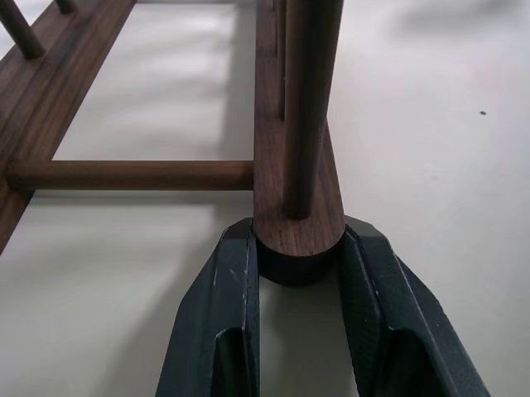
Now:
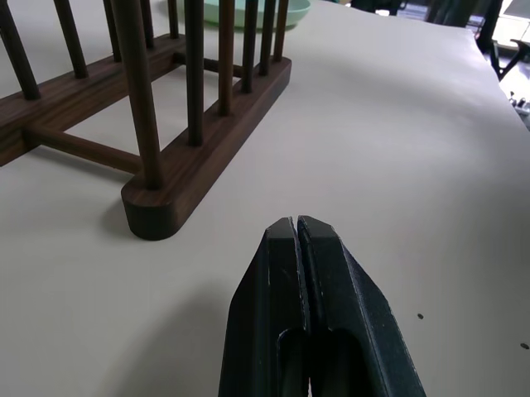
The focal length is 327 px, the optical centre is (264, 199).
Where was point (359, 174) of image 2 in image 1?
[455, 11]
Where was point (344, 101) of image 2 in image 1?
out of view
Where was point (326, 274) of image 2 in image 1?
on the gripper
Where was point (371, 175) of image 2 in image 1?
[468, 13]
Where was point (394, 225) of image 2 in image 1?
[483, 53]
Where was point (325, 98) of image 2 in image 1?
out of view
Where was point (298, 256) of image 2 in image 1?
on the gripper
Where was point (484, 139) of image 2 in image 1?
out of view
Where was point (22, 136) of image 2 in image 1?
moved
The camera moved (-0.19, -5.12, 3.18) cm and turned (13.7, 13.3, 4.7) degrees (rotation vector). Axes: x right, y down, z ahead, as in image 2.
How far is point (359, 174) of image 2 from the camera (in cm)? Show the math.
Same point in image 1: (455, 11)
Lens distortion: small
Corrected for the turn = (455, 11) rotated by (-13.7, -13.3, -4.7) degrees = (341, 106)
Shift in y = 106 − 174 = -68 px
Pixels from centre = 106 − 199 = -93 px
Depth = (focal length × move down − pixels from centre × move ahead) ÷ shift = (327 × (-5.12) − (-93) × 3.18) ÷ (-68) = (-1674.24 − (-295.74)) ÷ (-68) = -1378.5 ÷ (-68) = 20.3 cm
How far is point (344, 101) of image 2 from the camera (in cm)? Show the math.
Same point in image 1: out of view, so can't triangulate
Estimated depth ≈ 27.2 cm
